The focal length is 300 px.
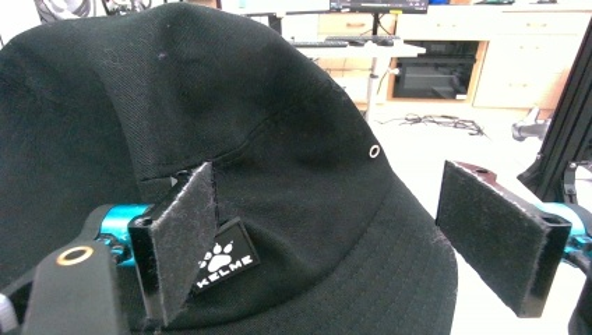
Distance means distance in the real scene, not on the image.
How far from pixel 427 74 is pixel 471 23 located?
1.523 feet

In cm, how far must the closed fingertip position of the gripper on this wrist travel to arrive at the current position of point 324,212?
5.3

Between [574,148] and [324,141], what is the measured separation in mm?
1173

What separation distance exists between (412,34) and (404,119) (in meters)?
0.663

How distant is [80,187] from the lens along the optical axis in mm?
143

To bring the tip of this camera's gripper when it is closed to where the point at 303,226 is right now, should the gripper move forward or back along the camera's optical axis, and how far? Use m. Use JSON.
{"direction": "forward", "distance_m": 0.040}

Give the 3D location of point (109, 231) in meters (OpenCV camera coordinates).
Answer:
(-0.046, 0.016, 0.074)

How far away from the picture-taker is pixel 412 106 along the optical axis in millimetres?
2600

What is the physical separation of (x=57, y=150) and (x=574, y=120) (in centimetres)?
126.9

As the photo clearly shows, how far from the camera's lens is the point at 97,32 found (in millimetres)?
119

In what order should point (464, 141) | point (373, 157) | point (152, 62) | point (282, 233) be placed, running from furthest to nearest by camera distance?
point (464, 141) → point (373, 157) → point (282, 233) → point (152, 62)

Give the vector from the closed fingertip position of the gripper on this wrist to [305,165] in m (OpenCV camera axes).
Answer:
(-0.004, -0.008, 0.051)

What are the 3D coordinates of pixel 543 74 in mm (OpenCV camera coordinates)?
(1918, -715, 2327)

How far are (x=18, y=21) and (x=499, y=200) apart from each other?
101.38 inches

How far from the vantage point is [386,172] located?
0.188 meters

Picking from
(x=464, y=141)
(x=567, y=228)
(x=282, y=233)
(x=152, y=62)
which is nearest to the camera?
(x=567, y=228)

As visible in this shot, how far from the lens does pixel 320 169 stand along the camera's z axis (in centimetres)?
16.7

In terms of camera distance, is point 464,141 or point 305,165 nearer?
point 305,165

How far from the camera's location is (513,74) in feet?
7.733

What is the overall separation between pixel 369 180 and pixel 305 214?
4.9 cm

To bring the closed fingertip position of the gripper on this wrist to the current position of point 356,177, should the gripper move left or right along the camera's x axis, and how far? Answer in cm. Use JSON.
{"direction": "right", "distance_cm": 2.7}

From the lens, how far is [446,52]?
244.0 cm

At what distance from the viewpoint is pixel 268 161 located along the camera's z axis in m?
0.154

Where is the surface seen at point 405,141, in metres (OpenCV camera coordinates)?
(0.776, -0.180, 2.140)

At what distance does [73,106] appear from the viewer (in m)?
0.137

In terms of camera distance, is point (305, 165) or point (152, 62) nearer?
point (152, 62)

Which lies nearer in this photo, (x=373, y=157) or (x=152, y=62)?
(x=152, y=62)
